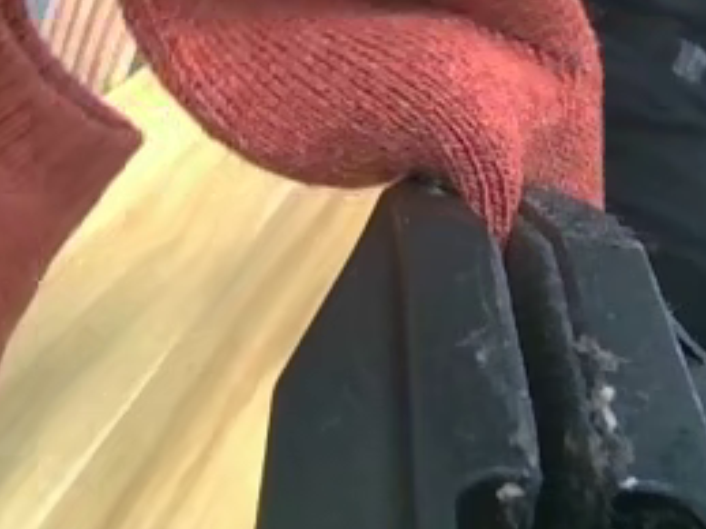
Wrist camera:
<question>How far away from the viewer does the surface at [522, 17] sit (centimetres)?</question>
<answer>9.8 cm from the camera.</answer>
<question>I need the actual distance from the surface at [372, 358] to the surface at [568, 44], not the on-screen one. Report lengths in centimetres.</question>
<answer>Roughly 4.4 cm.</answer>
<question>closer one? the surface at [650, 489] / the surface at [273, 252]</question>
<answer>The surface at [650, 489], it seems.</answer>
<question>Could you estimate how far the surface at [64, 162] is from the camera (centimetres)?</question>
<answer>About 18.2 cm from the camera.</answer>
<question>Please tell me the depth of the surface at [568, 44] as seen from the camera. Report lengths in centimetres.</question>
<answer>About 10.0 cm.</answer>
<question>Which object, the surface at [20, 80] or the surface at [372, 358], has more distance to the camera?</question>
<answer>Probably the surface at [20, 80].</answer>
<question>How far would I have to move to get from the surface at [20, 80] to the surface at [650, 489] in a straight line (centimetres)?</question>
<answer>~13.1 cm</answer>
